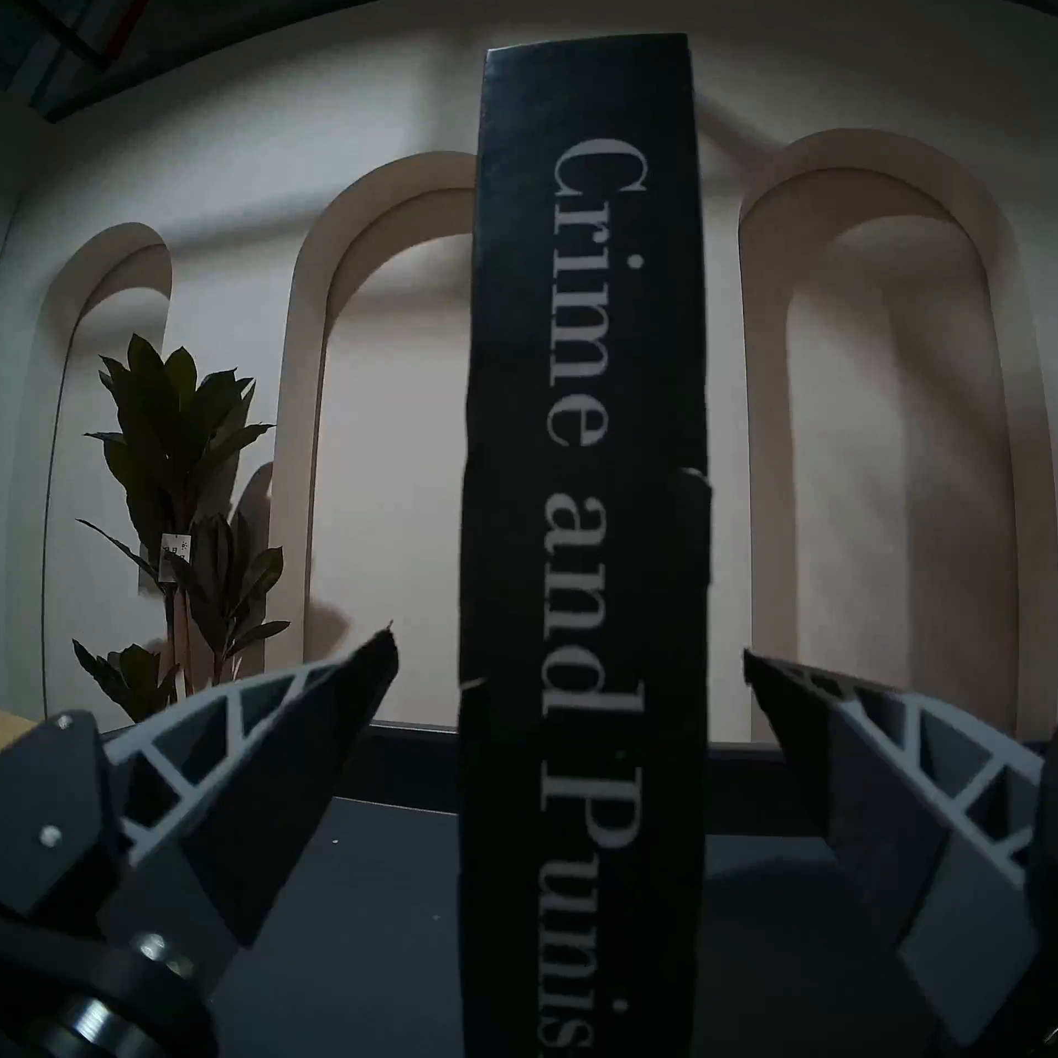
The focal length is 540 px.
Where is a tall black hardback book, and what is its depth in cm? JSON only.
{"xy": [586, 499], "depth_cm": 9.0}
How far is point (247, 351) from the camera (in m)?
1.52
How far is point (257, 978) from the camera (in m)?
0.17
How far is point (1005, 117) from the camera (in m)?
1.28
